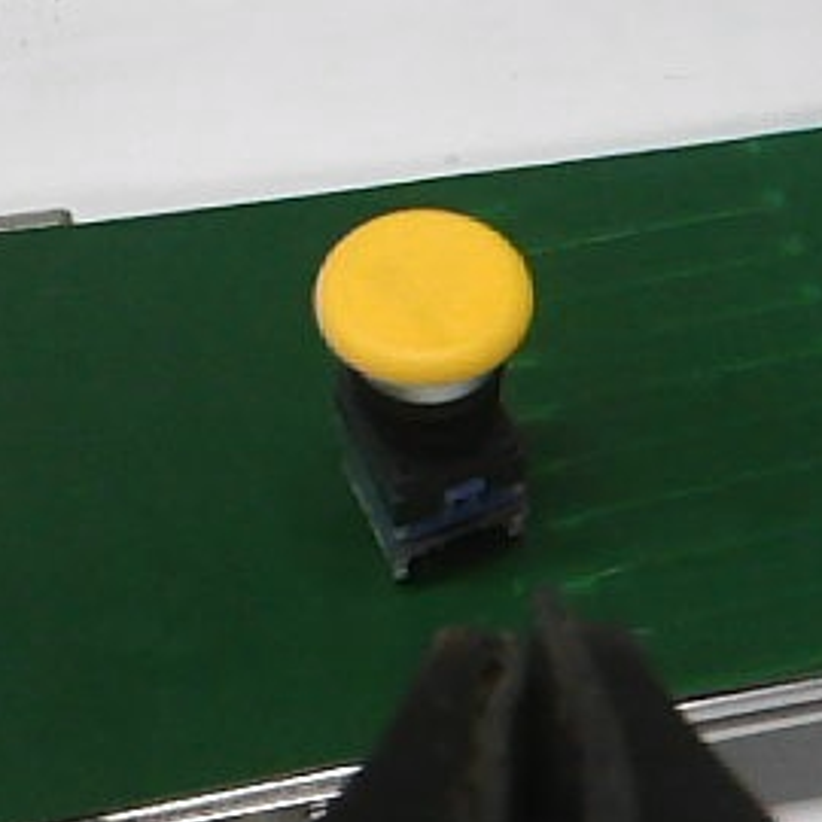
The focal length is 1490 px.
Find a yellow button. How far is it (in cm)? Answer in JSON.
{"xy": [421, 302], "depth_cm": 25.2}
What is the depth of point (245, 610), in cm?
30.6
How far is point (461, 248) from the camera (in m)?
0.26
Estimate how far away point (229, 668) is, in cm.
29.8
